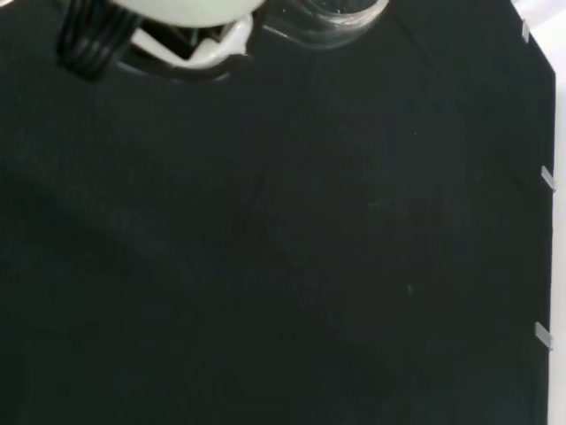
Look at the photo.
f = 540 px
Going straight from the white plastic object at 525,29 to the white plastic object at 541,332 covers 528 millimetres.
